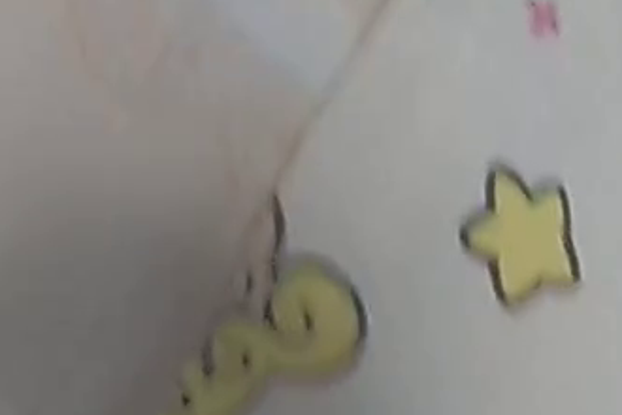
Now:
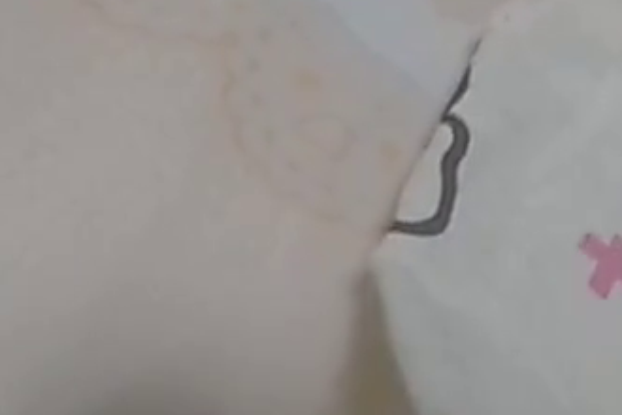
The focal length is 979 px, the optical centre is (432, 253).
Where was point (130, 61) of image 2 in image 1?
out of view
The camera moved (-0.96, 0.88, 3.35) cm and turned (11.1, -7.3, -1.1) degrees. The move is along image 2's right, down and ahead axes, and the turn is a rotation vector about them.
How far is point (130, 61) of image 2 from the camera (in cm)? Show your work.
In image 1: out of view, so can't triangulate
Depth: about 9.9 cm
